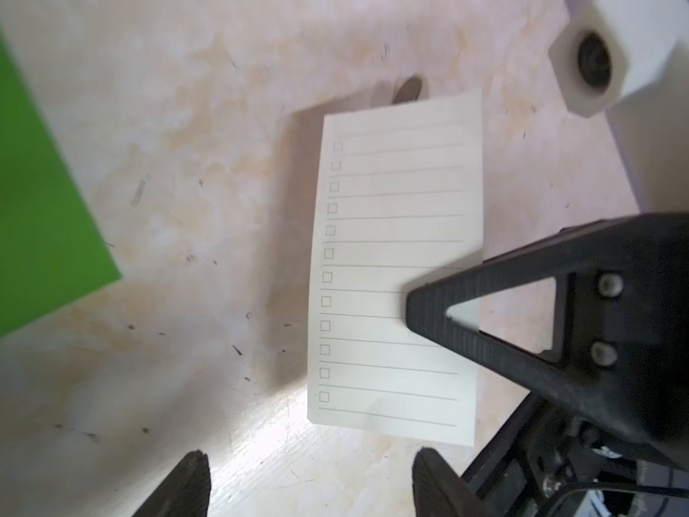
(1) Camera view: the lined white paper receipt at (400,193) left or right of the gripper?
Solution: Confirmed: right.
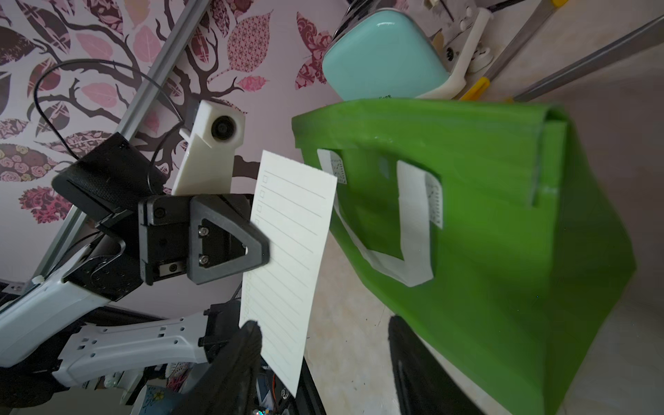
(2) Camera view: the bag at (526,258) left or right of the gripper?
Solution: Confirmed: right.
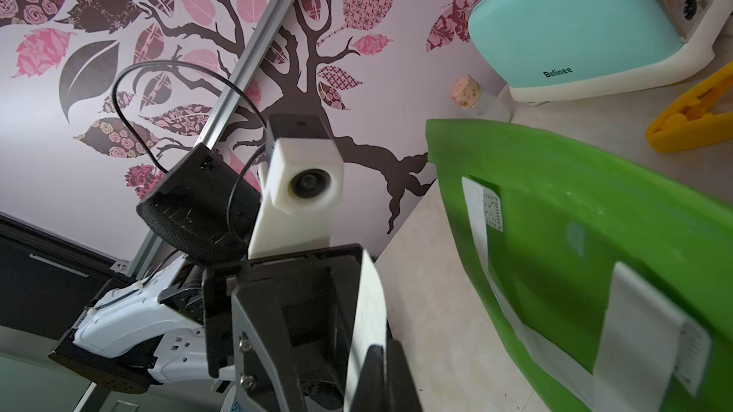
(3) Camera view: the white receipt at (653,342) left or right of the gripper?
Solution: Confirmed: right.
